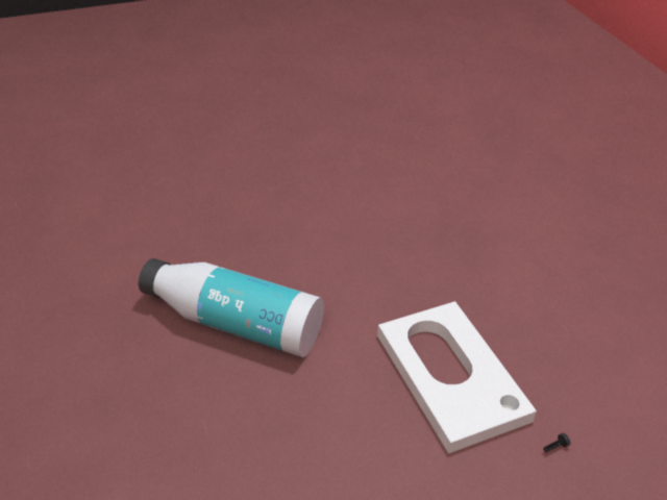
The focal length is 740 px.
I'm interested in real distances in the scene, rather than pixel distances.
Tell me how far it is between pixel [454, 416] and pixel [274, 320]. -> 0.147 m
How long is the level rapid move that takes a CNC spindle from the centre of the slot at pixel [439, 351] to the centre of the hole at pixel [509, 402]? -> 0.065 m
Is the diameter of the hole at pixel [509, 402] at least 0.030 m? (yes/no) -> no
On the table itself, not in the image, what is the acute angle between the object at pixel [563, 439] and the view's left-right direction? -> 28 degrees
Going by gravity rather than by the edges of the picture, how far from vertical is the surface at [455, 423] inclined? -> 90 degrees
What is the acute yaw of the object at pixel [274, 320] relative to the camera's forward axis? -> 68 degrees
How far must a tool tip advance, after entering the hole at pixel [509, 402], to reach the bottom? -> 0.012 m
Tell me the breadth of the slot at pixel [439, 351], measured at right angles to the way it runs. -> 0.035 m
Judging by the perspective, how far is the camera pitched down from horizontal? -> 42 degrees
